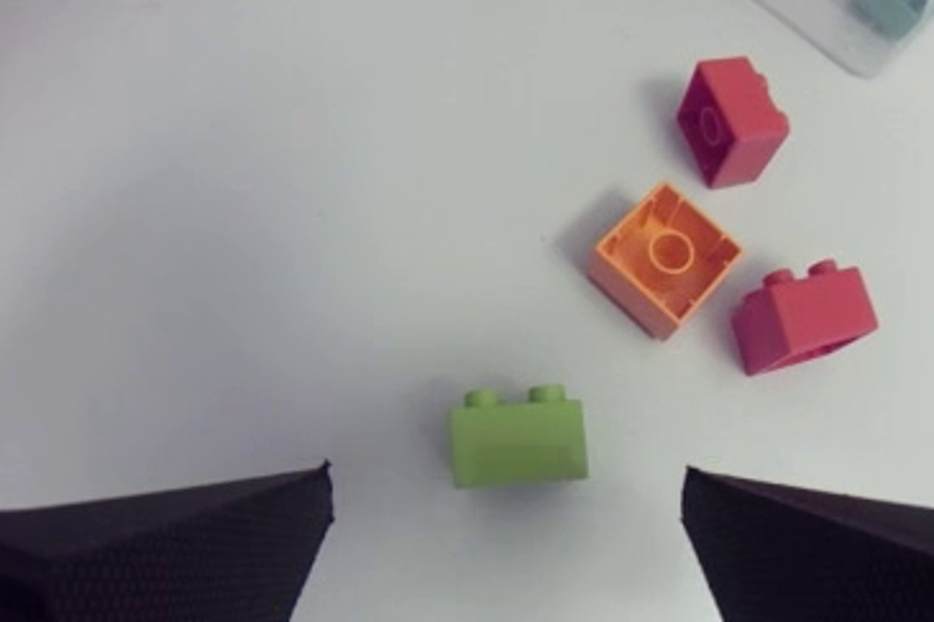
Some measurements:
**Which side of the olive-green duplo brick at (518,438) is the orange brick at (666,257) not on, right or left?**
Left.

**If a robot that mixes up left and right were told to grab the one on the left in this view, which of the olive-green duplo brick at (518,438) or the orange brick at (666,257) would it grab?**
The orange brick.

